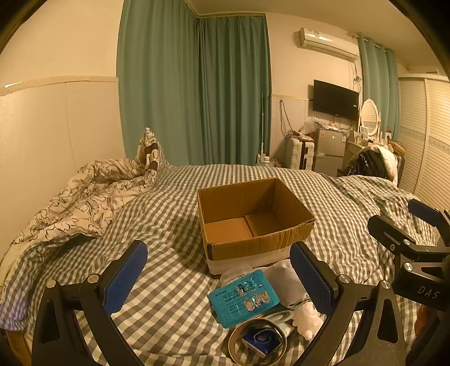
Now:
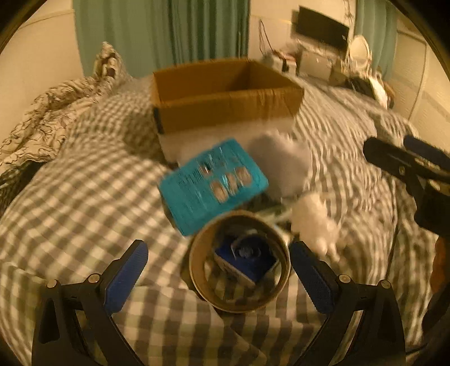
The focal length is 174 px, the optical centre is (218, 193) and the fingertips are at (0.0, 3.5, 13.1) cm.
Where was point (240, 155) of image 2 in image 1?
[263, 283]
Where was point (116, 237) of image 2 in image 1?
[186, 329]
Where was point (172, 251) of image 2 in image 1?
[218, 337]
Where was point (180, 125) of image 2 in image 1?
[224, 257]
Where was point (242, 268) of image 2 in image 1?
[259, 347]
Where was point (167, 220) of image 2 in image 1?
[213, 317]
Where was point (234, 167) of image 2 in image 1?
[259, 291]
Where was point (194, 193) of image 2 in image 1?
[233, 304]
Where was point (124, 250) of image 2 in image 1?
[191, 336]
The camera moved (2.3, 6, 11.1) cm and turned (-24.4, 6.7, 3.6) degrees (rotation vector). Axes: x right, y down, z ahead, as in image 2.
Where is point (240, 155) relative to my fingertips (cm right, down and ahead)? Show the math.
Match in image 1: (263, 283)
Lens distortion: too large to triangulate
Depth ~ 16.7 cm
Right of the camera = (x - centre x) * depth / focal length = (240 - 218) * 16.7 / 174 = 2.1 cm
Down from the camera = (y - centre y) * depth / focal length = (155 - 193) * 16.7 / 174 = -3.6 cm
Offset = (right, down, depth) - fingertips = (2.1, -3.6, 16.7) - (0.0, 3.5, 13.1) = (2.1, -7.1, 3.6) cm
Between the fingers? no
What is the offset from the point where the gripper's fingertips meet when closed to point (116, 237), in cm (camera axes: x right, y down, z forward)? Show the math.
Match in image 1: (186, 329)
Lens distortion: too large to triangulate
Depth ~ 11.9 cm
Right of the camera ~ -8.1 cm
Down from the camera ~ 3.5 cm
Offset = (right, down, depth) - fingertips = (-8.1, 3.5, 11.9) - (0.0, 3.5, 13.1) = (-8.1, 0.0, -1.2) cm
Between the fingers? no
